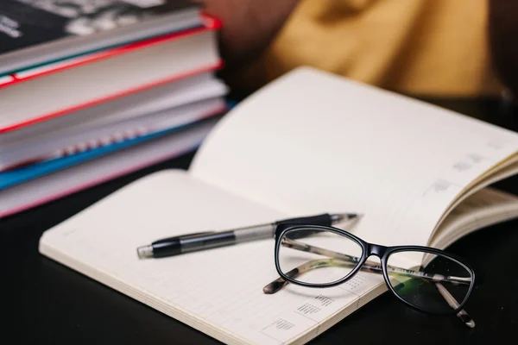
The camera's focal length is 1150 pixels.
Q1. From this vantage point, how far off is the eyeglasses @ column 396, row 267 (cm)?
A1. 72.1 cm

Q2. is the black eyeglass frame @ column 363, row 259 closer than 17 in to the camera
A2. No

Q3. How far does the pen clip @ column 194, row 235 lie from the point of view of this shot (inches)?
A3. 29.7 in

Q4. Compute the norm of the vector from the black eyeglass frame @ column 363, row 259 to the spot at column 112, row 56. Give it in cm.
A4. 26.2 cm

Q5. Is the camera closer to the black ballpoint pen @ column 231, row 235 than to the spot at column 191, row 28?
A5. Yes

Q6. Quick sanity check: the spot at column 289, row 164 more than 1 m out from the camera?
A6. No

